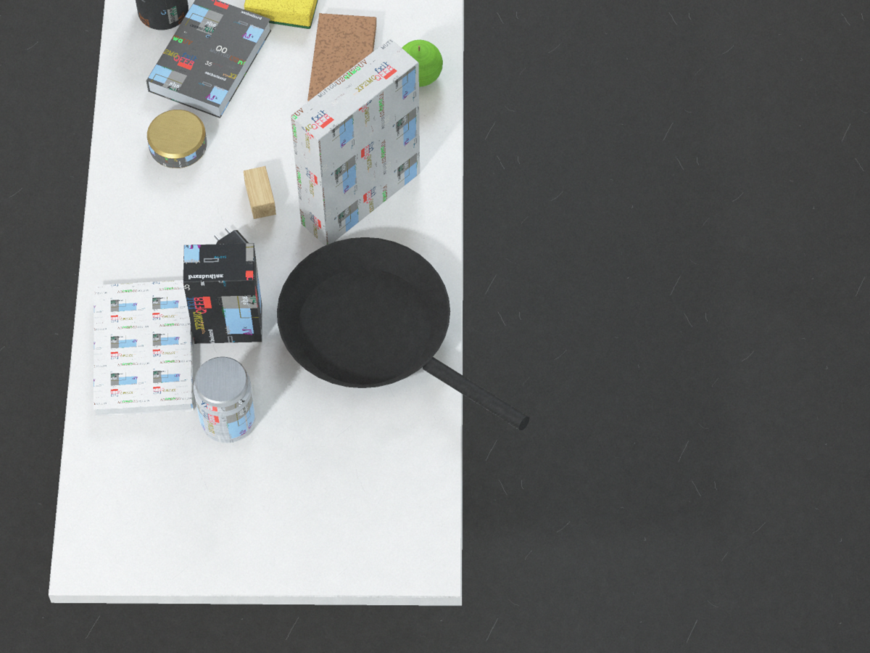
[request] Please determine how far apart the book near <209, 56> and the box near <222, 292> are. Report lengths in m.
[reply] 0.48m
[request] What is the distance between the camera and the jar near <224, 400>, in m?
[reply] 3.11m
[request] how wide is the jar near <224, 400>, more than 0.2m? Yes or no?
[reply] No
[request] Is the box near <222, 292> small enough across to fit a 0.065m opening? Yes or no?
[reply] No
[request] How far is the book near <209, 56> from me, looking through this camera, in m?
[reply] 3.49m
